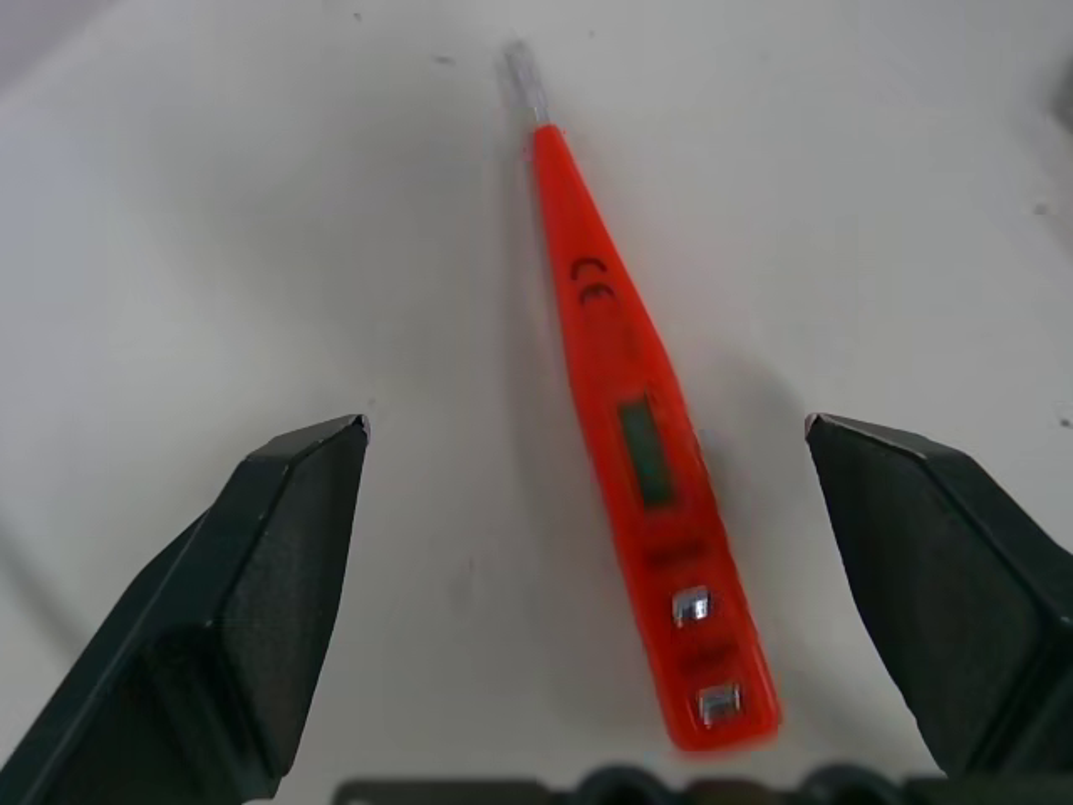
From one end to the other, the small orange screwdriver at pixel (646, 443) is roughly 12 cm.
